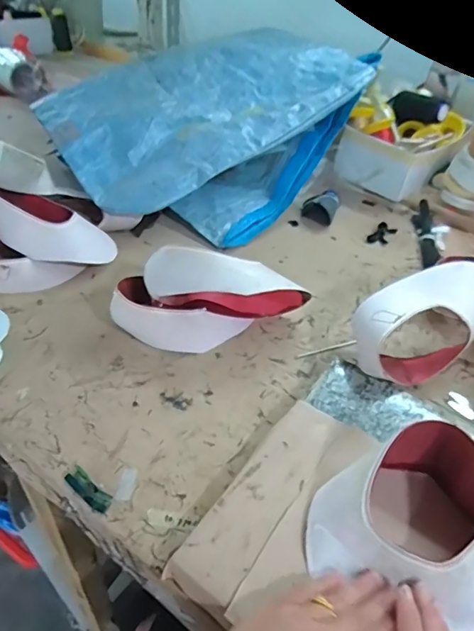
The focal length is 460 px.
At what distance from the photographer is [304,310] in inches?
25.46

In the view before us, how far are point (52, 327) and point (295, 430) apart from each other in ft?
1.111

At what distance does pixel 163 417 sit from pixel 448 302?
355 millimetres

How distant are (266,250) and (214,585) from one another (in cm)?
49.8

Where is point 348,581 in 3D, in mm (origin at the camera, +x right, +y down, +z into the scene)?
(90, 213, 370)

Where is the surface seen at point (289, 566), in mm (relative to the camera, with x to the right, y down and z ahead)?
(44, 209, 384)

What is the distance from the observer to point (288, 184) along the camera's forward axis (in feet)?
2.692

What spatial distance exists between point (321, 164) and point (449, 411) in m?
0.530

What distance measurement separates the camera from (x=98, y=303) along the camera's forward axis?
2.121 feet

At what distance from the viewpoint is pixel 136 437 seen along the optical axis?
1.603ft

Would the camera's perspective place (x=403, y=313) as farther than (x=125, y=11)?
No

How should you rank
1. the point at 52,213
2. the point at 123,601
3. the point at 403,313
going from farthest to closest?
the point at 123,601 → the point at 52,213 → the point at 403,313

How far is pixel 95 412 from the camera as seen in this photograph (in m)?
0.509

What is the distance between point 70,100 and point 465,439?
2.545 ft

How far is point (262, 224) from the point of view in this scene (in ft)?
2.554

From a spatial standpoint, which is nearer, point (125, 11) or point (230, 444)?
point (230, 444)

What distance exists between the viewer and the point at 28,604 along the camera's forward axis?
0.985 metres

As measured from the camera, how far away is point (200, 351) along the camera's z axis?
1.914 feet

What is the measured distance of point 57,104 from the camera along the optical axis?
2.560ft

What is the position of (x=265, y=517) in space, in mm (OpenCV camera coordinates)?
(26, 181, 413)

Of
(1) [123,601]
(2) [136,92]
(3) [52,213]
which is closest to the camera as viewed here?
(3) [52,213]

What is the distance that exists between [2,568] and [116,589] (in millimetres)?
265

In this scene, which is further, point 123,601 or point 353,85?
point 123,601
